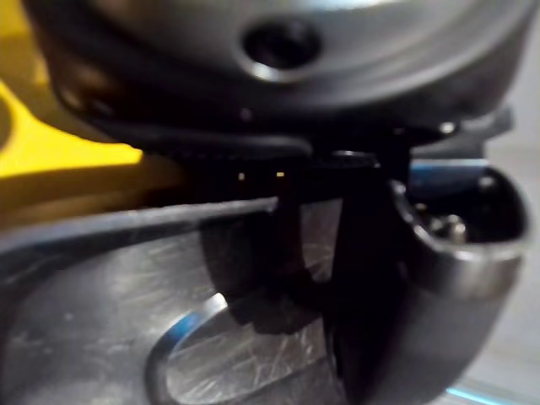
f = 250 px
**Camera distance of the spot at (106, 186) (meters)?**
0.081 m

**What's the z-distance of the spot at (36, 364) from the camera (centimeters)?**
6.3 cm

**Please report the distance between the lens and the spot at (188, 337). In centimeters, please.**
8.1 cm

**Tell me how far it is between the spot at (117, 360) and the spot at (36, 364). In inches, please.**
0.7 in

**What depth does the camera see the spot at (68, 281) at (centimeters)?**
6.4 cm

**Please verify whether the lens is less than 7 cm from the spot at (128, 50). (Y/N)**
Y

